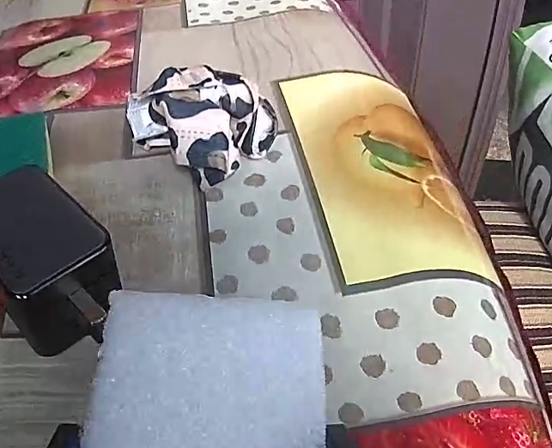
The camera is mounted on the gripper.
Depth ordering question: point column 465, row 110 in front of point column 179, row 84 relative to the camera?
a: Yes
b: No

b

Which one is closer to the lens, point column 291, row 131 or point column 280, row 347, in this image?
a: point column 291, row 131
b: point column 280, row 347

b

Are the camera and point column 241, row 166 separated by more than 13 cm?
a: No
b: Yes

b

Depth to point column 528, row 371, please.
a: 69.5 cm
b: 18.4 cm
c: 44.7 cm
d: 28.7 cm

b

I want to know how far point column 34, row 209 is from the camera.
a: 37.3 cm
b: 26.0 cm
c: 18.2 cm

c

